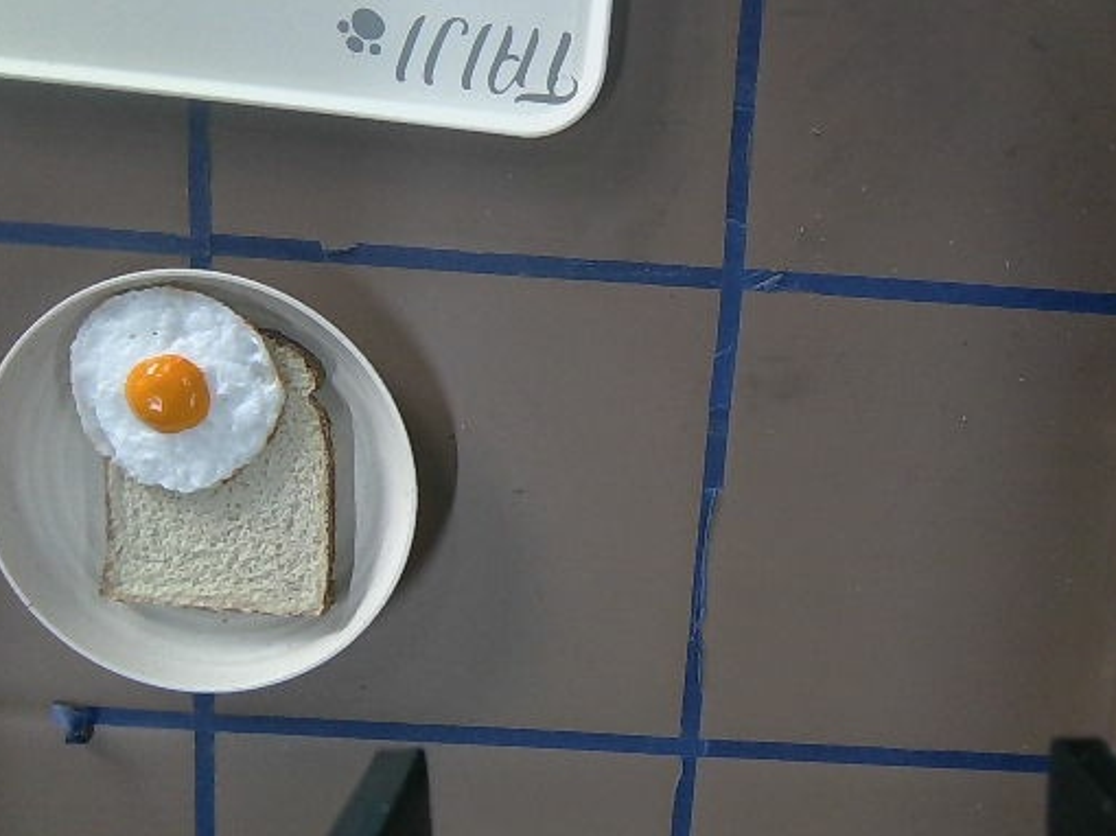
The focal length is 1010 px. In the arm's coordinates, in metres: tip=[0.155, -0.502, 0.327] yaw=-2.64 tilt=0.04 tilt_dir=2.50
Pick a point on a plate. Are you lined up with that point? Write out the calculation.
Plate: at (42, 502)
Where the gripper would land: (671, 429)
Gap right in the image ≈ -0.295 m
Gap up in the image ≈ -0.029 m
Image right, in the arm's axes = (cos(yaw), sin(yaw)) = (cos(-2.64), sin(-2.64)) = (-0.877, -0.481)
Image up, in the arm's axes = (-sin(yaw), cos(yaw)) = (0.481, -0.877)
Move = gap right * image right + gap up * image up = -0.295 * (-0.877, -0.481) + (-0.029) * (0.481, -0.877) = (0.245, 0.167) m
Goal = tip + move = (0.155, -0.502) + (0.245, 0.167) = (0.400, -0.335) m
Length of the move = sqrt(0.245^2 + 0.167^2) = 0.297 m
Lined up (within 0.02 m)? 0.297 >= 0.02, so no
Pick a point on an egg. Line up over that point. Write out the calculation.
Egg: at (178, 388)
Where the gripper would land: (671, 429)
Gap right in the image ≈ -0.215 m
Gap up in the image ≈ 0.028 m
Image right, in the arm's axes = (cos(yaw), sin(yaw)) = (cos(-2.64), sin(-2.64)) = (-0.877, -0.481)
Image up, in the arm's axes = (-sin(yaw), cos(yaw)) = (0.481, -0.877)
Move = gap right * image right + gap up * image up = -0.215 * (-0.877, -0.481) + 0.028 * (0.481, -0.877) = (0.202, 0.079) m
Goal = tip + move = (0.155, -0.502) + (0.202, 0.079) = (0.357, -0.423) m
Length of the move = sqrt(0.202^2 + 0.079^2) = 0.217 m
Lined up to begin with (within 0.02 m)? 0.217 >= 0.02, so no
